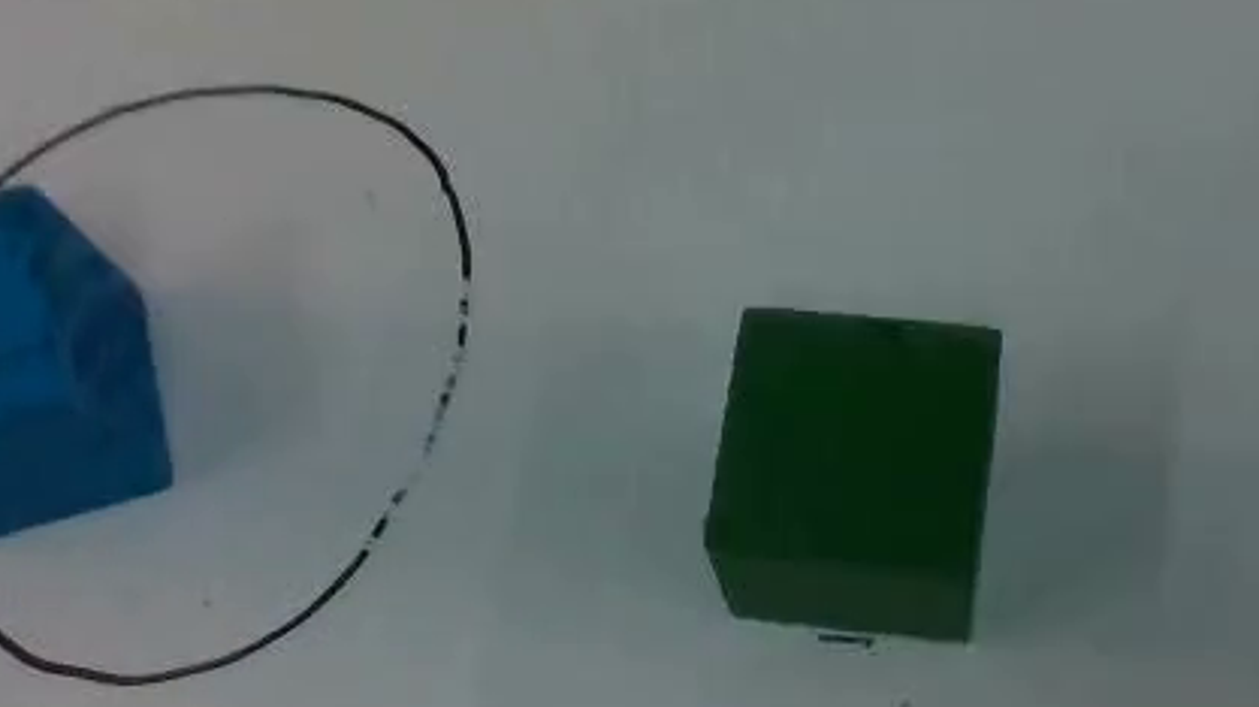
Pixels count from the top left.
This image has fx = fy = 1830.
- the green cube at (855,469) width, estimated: 4.8 cm
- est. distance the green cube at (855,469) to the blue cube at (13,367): 16.0 cm
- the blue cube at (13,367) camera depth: 34.8 cm
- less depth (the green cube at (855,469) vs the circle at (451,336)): the green cube
